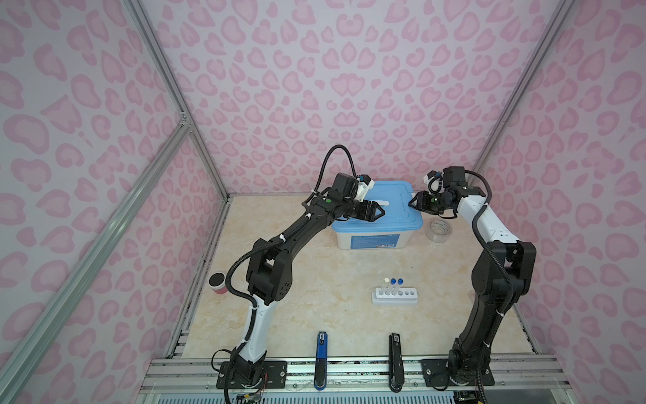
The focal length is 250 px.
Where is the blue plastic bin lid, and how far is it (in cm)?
(394, 197), 96.6 cm
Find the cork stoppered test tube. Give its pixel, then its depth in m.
(386, 280), 0.769 m
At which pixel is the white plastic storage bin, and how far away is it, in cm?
(346, 240), 96.9 cm
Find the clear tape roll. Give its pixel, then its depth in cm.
(438, 231), 108.1 cm
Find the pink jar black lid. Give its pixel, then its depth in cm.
(216, 281), 88.5 cm
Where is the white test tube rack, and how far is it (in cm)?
(404, 296), 85.8 cm
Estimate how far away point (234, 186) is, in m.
1.232
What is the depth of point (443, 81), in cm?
87.7
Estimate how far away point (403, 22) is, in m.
0.754
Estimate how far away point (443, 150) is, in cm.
108.8
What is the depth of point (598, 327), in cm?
65.8
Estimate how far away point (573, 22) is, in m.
0.707
